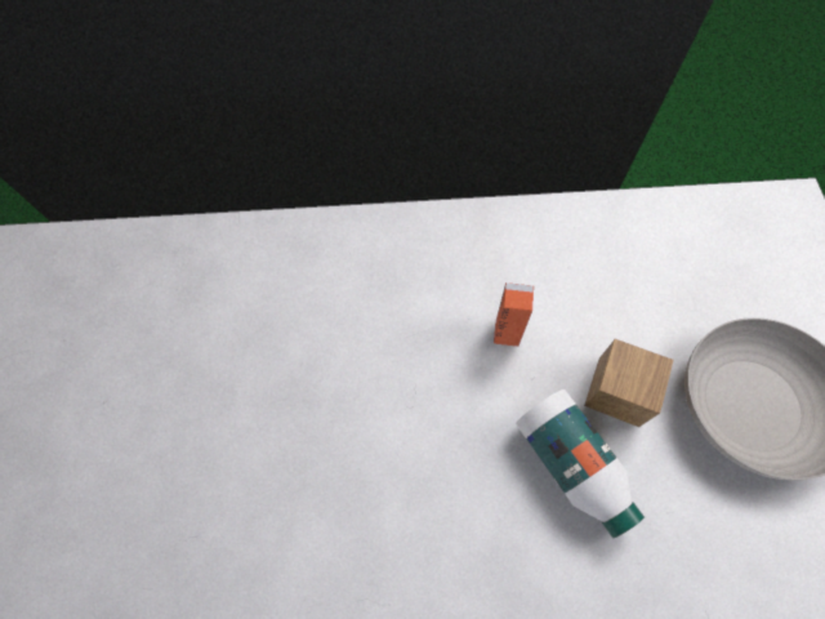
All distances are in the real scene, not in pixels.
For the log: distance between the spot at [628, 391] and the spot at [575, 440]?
~6.2 centimeters.
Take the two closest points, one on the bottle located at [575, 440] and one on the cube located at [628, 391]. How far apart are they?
~1.6 centimeters.
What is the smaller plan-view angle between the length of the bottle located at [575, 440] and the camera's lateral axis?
~58 degrees.
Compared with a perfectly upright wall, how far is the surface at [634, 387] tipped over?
~90 degrees.
